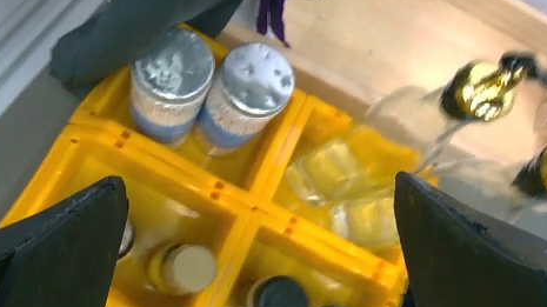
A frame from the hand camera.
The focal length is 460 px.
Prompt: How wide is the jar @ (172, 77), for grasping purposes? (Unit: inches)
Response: 2.2 in.

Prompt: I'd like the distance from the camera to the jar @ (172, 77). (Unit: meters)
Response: 0.322 m.

